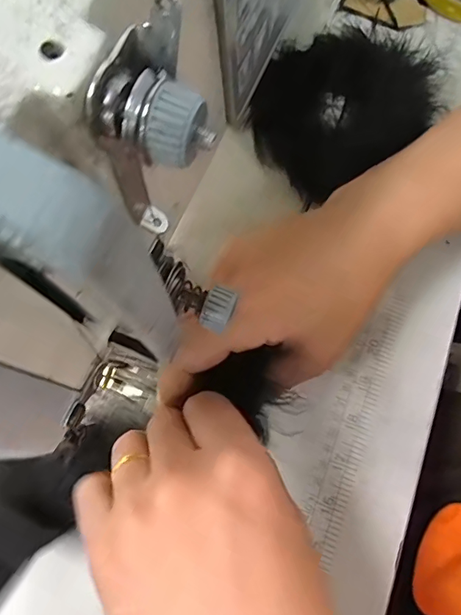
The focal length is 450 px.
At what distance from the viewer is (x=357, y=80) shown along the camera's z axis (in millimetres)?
339

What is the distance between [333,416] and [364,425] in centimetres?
1.9

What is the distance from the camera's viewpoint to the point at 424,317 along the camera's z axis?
0.297 m

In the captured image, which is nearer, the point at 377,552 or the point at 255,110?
the point at 377,552

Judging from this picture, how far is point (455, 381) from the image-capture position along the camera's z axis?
41.7cm

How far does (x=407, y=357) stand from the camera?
0.291 metres

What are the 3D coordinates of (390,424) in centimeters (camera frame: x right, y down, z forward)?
(9.9, 7.3, 28.0)

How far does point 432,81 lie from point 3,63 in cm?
32.9

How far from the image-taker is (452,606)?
39.4 centimetres

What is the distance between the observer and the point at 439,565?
0.411 metres

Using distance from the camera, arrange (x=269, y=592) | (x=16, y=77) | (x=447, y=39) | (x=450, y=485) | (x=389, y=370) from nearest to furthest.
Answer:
(x=16, y=77) < (x=269, y=592) < (x=389, y=370) < (x=447, y=39) < (x=450, y=485)

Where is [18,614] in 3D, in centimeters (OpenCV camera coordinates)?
(-12.2, 17.7, 26.0)

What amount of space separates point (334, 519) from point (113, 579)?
144mm

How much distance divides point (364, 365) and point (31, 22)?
0.847 ft

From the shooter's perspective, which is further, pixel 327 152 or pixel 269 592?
pixel 327 152

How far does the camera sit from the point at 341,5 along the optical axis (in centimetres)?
36.9

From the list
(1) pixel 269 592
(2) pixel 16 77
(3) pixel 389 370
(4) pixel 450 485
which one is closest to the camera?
(2) pixel 16 77

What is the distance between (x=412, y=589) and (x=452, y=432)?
14.9 cm

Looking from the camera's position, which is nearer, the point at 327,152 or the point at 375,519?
the point at 375,519

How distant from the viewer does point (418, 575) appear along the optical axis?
1.363 ft

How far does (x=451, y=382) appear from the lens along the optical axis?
0.417 meters

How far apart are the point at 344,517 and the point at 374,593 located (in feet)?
0.132

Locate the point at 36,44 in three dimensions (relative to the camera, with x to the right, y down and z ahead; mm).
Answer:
(-34, -47, 80)
